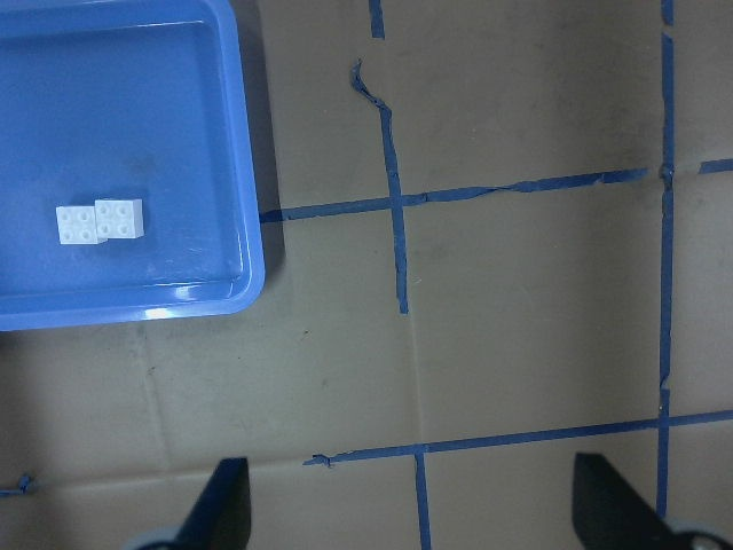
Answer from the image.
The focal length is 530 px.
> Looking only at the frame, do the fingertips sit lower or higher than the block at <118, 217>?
lower
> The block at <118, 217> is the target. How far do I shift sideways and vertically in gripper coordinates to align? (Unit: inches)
left: 8.8, up: 3.2
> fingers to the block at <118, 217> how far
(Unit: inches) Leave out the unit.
14.8
